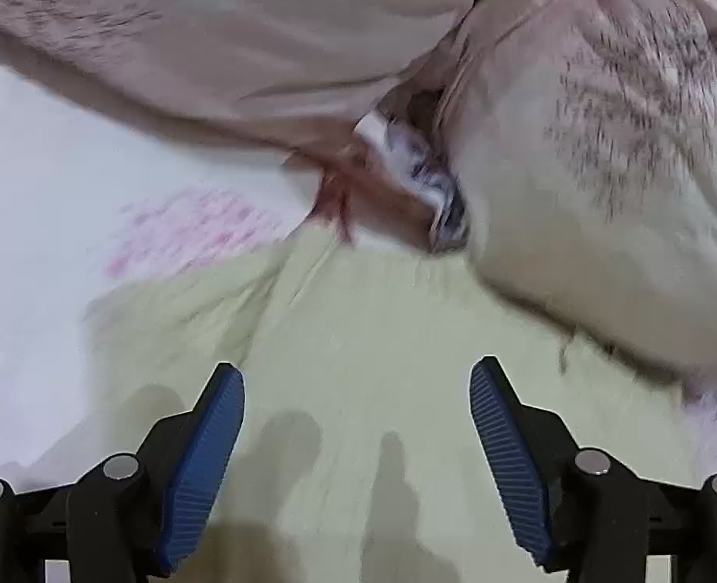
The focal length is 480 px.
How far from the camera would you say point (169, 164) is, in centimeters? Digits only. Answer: 19.4
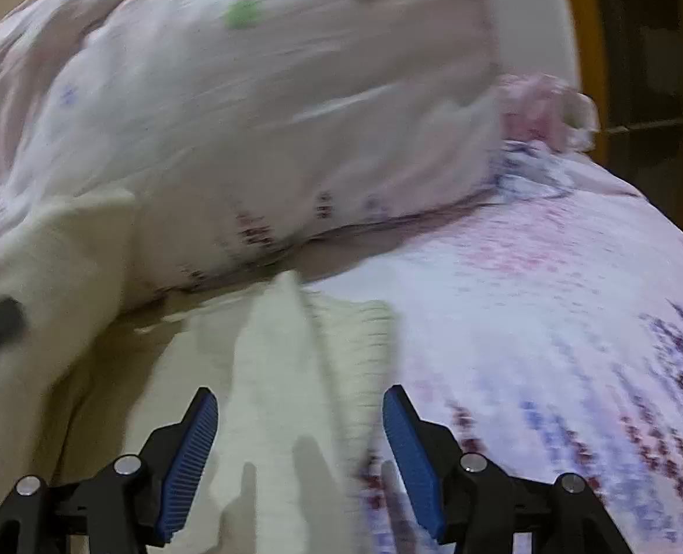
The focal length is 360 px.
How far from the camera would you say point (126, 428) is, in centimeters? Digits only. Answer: 18.6
